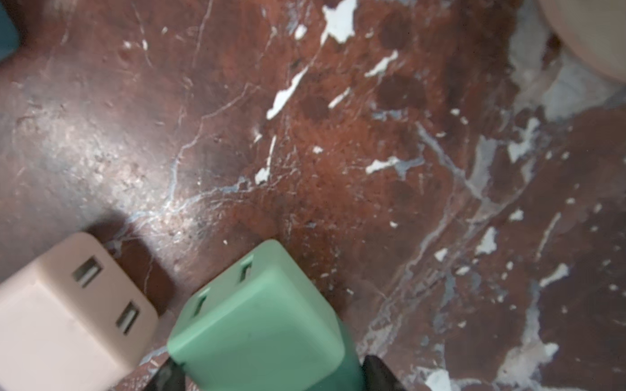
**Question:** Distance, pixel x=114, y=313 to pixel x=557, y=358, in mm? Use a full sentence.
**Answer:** distance from pixel x=114, y=313 to pixel x=557, y=358 is roughly 158 millimeters

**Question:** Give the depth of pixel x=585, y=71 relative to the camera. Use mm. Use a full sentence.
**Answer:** The z-distance from the camera to pixel x=585, y=71 is 100 millimeters.

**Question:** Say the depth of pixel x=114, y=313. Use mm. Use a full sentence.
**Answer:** Pixel x=114, y=313 sits 82 millimeters from the camera.

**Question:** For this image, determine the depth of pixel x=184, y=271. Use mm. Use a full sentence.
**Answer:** The distance between the camera and pixel x=184, y=271 comes out to 100 millimeters.

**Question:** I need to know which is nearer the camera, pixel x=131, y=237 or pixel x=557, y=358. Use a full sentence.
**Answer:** Of pixel x=131, y=237 and pixel x=557, y=358, the shallower in depth is pixel x=131, y=237.

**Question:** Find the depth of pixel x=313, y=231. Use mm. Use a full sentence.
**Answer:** Seen from the camera, pixel x=313, y=231 lies at a depth of 102 millimeters.

